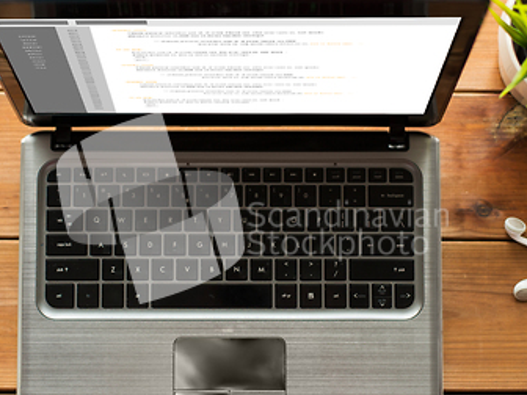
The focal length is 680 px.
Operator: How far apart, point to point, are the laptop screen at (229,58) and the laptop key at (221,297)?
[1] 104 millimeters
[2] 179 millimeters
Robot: [2]
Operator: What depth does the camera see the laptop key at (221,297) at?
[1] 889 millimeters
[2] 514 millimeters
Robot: [2]
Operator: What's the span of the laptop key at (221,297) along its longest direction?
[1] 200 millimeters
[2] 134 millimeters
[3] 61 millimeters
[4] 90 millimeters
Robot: [4]
